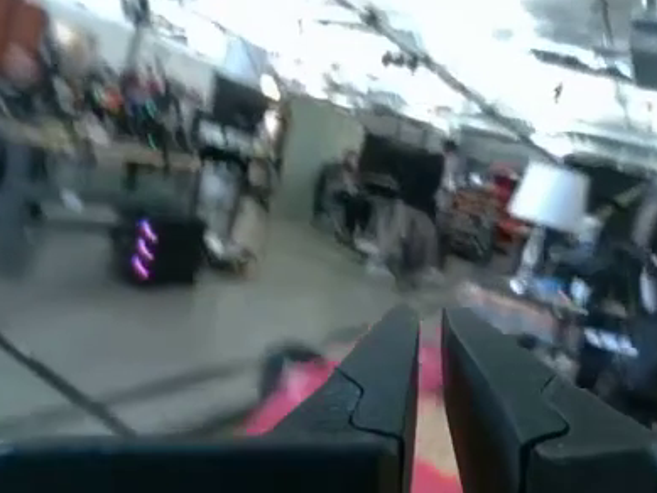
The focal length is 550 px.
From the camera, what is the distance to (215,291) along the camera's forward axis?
3912 mm

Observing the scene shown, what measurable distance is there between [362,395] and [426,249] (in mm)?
5349

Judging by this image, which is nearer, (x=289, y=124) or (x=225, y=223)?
(x=225, y=223)

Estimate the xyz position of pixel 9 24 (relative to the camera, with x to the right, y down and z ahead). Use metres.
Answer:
(-2.186, -1.533, 3.959)

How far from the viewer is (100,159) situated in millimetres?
3909

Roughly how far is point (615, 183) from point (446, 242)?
2774 mm

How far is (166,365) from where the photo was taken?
105.17 inches

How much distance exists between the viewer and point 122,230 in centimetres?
381.5

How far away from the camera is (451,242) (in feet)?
17.46

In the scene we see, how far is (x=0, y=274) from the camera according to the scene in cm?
329.8

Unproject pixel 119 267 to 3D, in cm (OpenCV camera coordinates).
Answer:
(-142.2, 14.3, 391.2)

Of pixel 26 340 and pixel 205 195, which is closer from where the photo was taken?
pixel 26 340

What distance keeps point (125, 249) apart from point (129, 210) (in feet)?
0.85

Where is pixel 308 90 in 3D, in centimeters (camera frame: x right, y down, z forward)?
(-19.4, -158.6, 557.7)

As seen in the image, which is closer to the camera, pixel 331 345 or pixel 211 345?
pixel 211 345

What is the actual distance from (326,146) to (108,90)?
2233 millimetres

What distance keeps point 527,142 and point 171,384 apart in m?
3.89

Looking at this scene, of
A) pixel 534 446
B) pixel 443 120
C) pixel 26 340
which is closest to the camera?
pixel 534 446

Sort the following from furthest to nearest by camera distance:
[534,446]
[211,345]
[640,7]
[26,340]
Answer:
[640,7] > [211,345] > [26,340] > [534,446]

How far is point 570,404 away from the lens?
2.51 inches

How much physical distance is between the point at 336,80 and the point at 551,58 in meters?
2.06

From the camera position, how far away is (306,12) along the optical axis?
5063 mm

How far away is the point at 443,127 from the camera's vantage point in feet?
17.23
